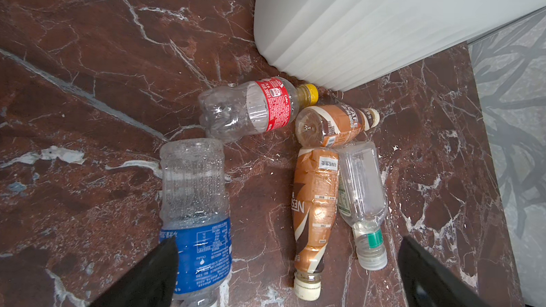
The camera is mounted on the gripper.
If the white cap at (308, 290) and the blue-labelled bottle at (196, 198) got mixed up and traded places, where would the blue-labelled bottle at (196, 198) sit relative to the white cap at (308, 290) afterward, left or right?
Answer: Right.
If a cursor moved straight across the picture from left to right, would it pass the blue-labelled bottle at (196, 198) before the white cap at (308, 290)?
Answer: Yes.
Which of the blue-labelled bottle at (196, 198) or the white cap at (308, 290) sits with a smaller gap to the image's lower border?
Answer: The white cap.
